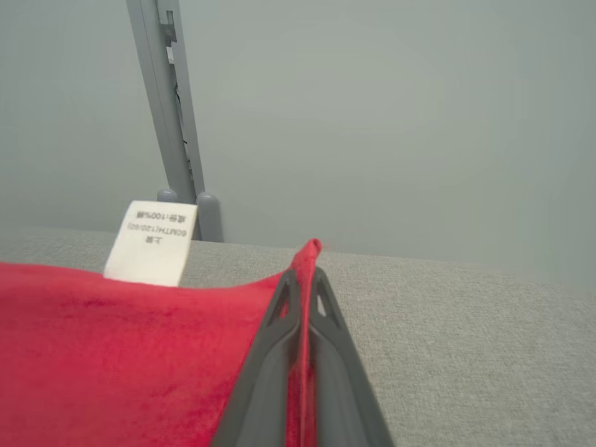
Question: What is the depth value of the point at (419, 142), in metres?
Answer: 0.466 m

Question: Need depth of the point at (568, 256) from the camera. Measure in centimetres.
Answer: 54.8 cm

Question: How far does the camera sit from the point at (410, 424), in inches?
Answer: 5.5 in

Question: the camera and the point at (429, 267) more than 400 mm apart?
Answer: No

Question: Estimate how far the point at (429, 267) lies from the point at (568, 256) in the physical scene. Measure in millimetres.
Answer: 484 mm

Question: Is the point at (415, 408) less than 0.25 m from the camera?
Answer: Yes

